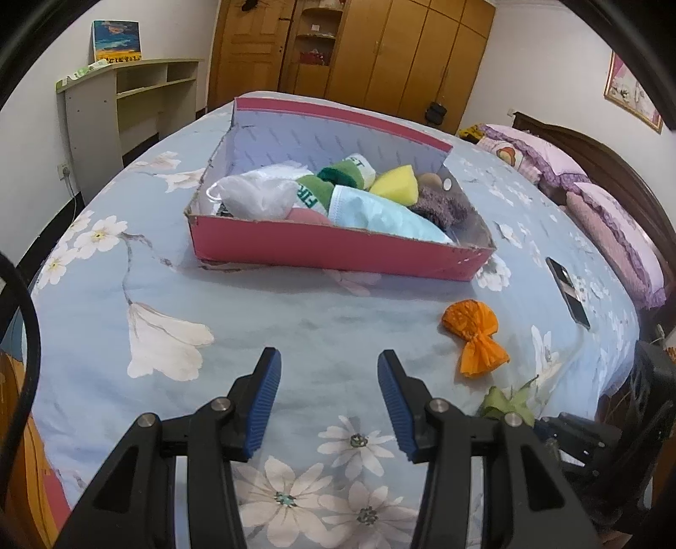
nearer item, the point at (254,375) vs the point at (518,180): The point at (254,375).
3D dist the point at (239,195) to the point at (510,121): 2.773 m.
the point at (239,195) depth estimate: 0.160 m.
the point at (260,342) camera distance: 0.162 m.
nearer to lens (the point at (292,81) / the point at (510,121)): The point at (510,121).
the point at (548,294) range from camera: 0.280 m.
